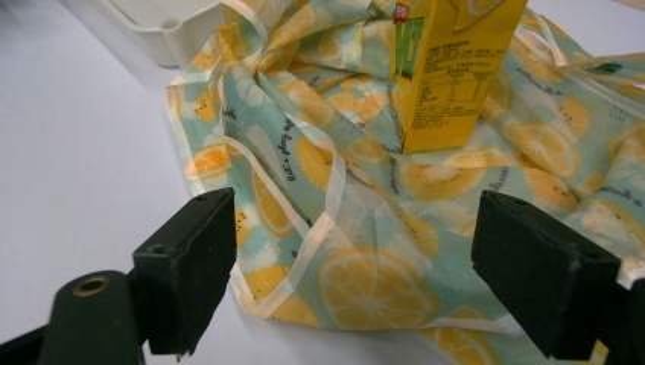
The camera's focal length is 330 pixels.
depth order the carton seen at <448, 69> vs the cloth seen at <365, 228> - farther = the carton
